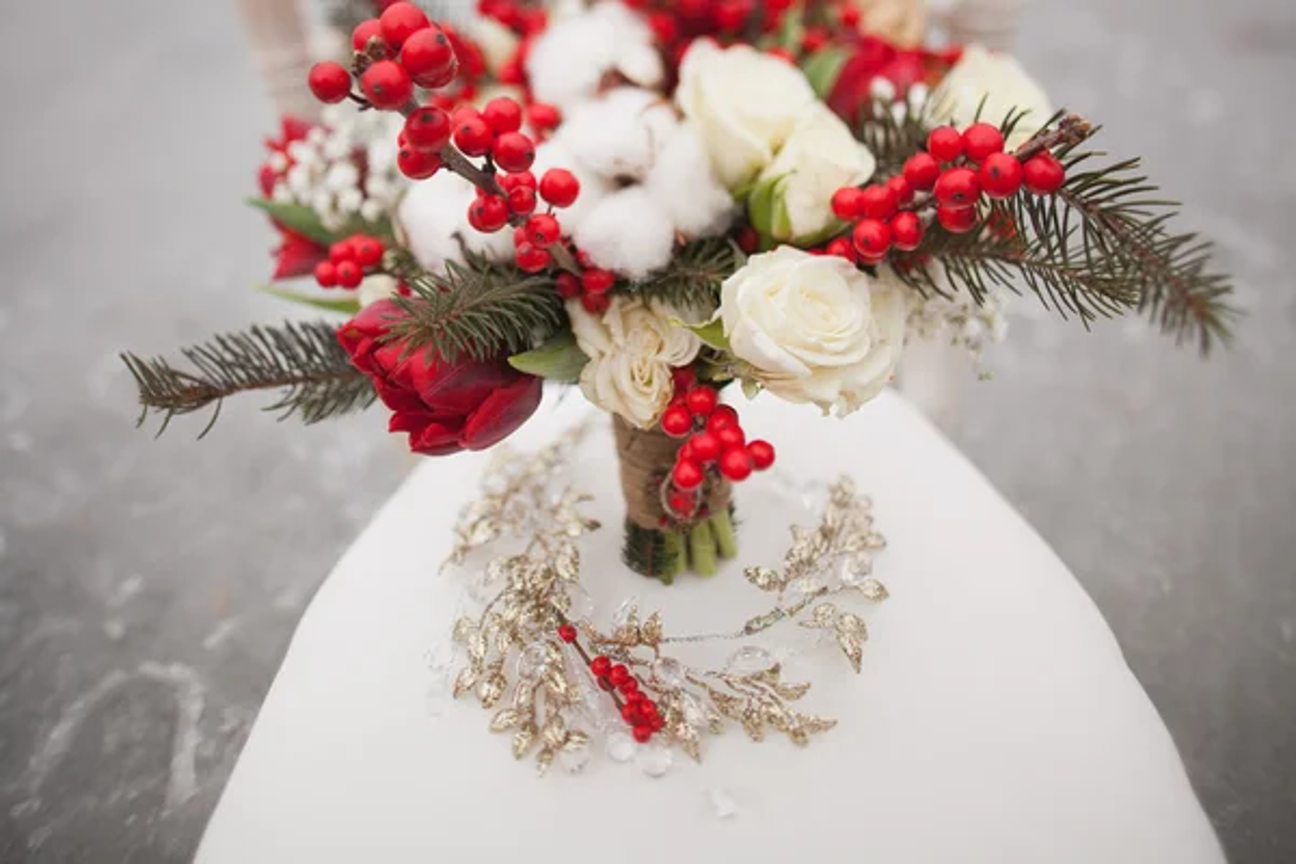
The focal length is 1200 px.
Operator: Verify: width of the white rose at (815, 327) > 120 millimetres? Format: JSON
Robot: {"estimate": false}
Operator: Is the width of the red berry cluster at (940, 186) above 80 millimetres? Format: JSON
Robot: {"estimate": false}
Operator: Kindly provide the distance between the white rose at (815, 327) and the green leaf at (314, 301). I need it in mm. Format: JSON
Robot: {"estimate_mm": 214}
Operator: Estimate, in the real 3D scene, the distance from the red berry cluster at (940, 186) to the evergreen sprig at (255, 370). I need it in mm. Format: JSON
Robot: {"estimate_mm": 257}
